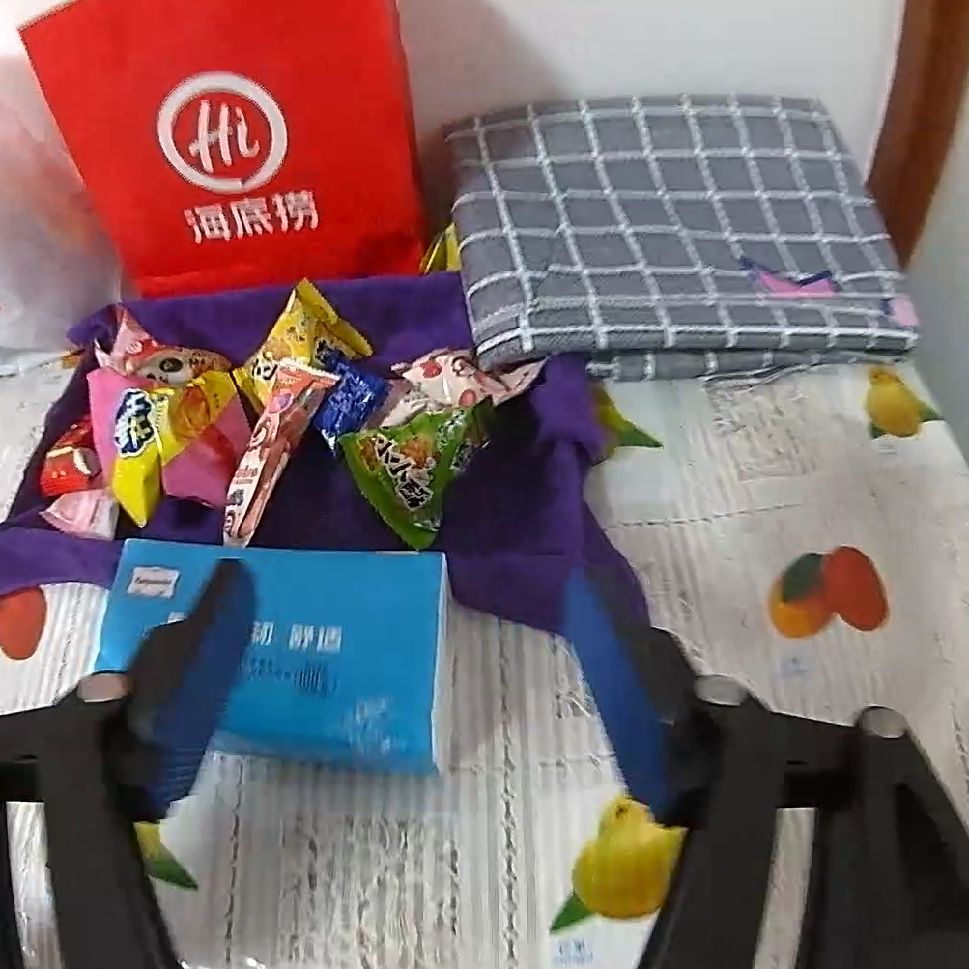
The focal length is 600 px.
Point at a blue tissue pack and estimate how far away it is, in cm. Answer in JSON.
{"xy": [343, 673], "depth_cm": 21.0}
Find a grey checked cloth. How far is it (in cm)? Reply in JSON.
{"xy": [660, 238], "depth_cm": 36.4}
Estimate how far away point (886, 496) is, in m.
0.279
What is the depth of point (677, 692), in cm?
7.3
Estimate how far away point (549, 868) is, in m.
0.195
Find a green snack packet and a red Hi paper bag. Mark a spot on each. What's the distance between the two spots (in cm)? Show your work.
Green snack packet: at (408, 464), depth ~ 29.2 cm
Red Hi paper bag: at (225, 94), depth ~ 30.3 cm
Gap in the image plane ~ 24.1 cm
Depth gap = 30.3 - 29.2 = 1.1 cm
Total distance = sqrt(gap in the image plane**2 + depth gap**2) = sqrt(24.1**2 + 1.1**2) = 24.1 cm
